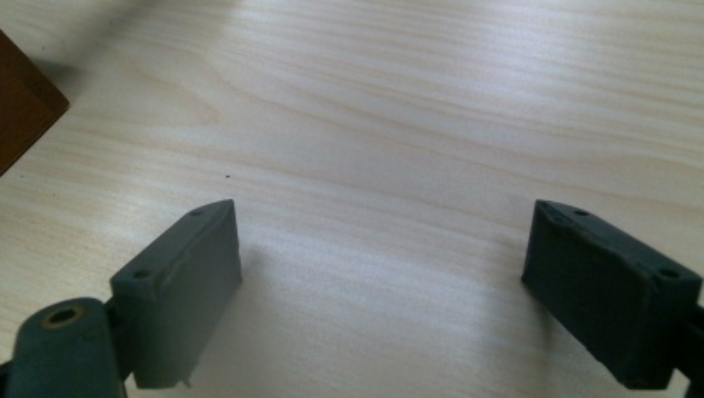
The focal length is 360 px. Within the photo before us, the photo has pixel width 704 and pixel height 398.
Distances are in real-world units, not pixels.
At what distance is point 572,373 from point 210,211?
0.315ft

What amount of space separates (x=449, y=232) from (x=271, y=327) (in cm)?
5.7

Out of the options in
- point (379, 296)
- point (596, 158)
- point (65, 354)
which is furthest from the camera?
point (596, 158)

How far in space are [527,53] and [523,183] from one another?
0.208 ft

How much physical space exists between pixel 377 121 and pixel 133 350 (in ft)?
0.32

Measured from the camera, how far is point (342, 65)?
142mm

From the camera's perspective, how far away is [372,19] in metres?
0.16

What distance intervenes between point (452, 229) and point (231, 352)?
7.0 cm

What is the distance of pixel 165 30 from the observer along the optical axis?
15.3cm

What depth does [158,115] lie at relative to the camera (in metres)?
0.13

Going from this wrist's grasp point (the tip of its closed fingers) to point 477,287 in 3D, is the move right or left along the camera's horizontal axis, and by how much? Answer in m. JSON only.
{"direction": "right", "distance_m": 0.026}

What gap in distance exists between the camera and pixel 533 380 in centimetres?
8.8

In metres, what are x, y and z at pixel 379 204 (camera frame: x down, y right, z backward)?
(0.002, 0.009, -0.113)

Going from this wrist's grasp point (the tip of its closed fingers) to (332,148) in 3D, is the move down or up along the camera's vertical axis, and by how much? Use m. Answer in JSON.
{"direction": "up", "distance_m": 0.024}

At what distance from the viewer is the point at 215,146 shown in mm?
124

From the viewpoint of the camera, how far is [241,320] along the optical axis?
3.78 inches

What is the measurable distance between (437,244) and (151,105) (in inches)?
4.45

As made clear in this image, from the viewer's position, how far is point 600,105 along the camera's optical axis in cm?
13.3

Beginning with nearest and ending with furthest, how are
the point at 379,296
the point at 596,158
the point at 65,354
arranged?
the point at 65,354 → the point at 379,296 → the point at 596,158

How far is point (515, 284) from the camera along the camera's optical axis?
10.0cm

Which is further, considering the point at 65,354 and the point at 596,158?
the point at 596,158

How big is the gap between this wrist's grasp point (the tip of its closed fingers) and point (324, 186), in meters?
0.02

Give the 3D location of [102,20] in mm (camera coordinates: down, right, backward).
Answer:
(-77, -108, -156)

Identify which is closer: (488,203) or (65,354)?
(65,354)

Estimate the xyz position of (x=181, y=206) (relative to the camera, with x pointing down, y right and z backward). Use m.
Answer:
(0.002, -0.053, -0.113)

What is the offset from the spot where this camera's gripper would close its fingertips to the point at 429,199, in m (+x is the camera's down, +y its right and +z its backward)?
(-0.006, 0.016, -0.001)

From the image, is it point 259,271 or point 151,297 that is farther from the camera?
point 259,271
